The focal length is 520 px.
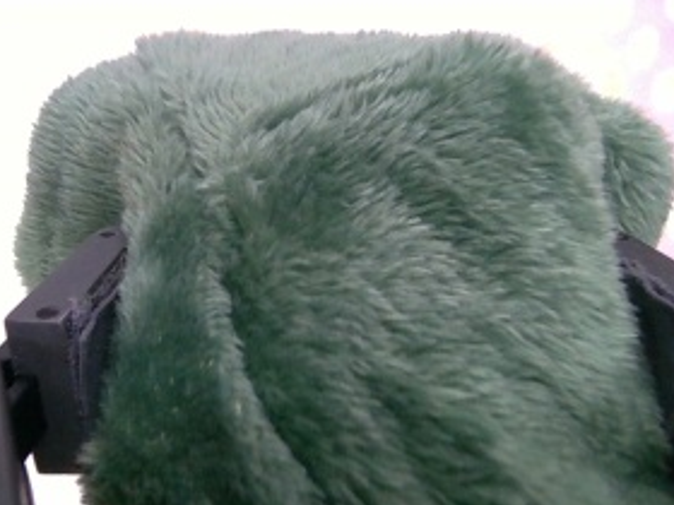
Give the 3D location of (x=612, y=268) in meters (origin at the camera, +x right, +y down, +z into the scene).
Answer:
(0.037, 0.002, 0.074)

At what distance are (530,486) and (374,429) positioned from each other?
0.063ft

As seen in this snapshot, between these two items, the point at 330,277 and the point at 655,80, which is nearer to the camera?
the point at 330,277

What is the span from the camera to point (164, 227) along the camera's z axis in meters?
0.071

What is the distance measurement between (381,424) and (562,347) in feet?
0.084

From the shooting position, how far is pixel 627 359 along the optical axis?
0.235 feet

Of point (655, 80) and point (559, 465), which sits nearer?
point (559, 465)

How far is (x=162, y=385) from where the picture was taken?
6.4 centimetres

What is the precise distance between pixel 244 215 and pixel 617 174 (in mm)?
64

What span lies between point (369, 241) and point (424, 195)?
0.010 meters

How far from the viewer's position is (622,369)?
71 millimetres

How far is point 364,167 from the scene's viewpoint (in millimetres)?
73

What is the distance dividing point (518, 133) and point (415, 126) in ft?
0.046

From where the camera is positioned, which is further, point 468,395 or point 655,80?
point 655,80

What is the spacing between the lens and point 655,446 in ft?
0.236

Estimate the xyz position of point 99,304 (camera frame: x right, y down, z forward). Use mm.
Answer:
(-34, 7, 72)

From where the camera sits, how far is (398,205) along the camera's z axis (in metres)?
0.072

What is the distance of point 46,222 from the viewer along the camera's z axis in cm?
9.3

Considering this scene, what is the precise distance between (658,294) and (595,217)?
1.4 centimetres

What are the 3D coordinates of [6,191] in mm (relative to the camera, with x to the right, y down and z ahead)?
(-112, -21, 168)

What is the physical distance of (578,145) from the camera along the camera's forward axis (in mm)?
75
